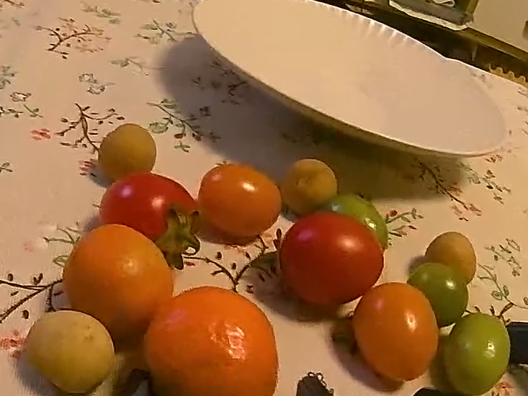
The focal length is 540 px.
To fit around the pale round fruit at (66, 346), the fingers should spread 3 cm.
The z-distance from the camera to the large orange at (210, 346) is 14 cm.
